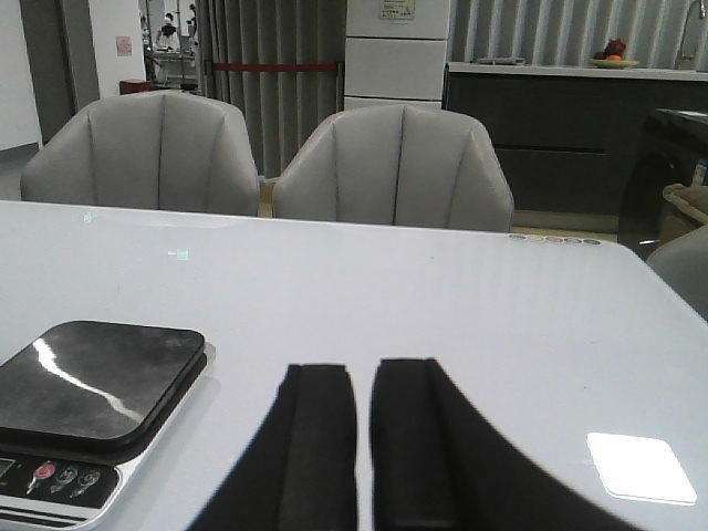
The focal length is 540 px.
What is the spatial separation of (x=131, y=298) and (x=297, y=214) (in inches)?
20.81

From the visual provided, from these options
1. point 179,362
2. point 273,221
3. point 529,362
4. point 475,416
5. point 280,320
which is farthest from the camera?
point 273,221

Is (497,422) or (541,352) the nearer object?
(497,422)

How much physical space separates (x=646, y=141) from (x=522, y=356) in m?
1.789

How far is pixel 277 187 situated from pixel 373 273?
0.463 metres

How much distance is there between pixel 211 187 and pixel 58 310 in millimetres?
604

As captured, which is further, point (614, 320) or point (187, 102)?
point (187, 102)

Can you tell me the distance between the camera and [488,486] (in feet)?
0.274

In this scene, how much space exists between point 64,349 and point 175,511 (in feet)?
0.587

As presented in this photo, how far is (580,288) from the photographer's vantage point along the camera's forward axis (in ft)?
2.207

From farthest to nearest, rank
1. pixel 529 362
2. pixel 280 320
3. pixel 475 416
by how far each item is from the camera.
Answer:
pixel 280 320 → pixel 529 362 → pixel 475 416

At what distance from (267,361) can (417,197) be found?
714 mm

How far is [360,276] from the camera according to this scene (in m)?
0.690

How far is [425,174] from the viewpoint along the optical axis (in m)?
1.132

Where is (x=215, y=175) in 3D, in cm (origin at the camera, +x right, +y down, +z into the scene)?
(-28.4, -16.2, 114.4)

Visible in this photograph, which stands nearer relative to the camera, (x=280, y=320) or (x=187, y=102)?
(x=280, y=320)

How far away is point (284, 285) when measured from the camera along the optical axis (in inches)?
25.78

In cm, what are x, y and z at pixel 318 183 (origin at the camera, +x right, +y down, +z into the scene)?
(-6.8, -14.4, 112.9)

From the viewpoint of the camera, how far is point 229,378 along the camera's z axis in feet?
1.535

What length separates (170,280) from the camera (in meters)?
0.662

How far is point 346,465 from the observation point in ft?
0.313

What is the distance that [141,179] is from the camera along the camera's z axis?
1204 mm

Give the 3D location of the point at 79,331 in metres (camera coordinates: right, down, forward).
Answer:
(-0.230, 0.067, 0.464)
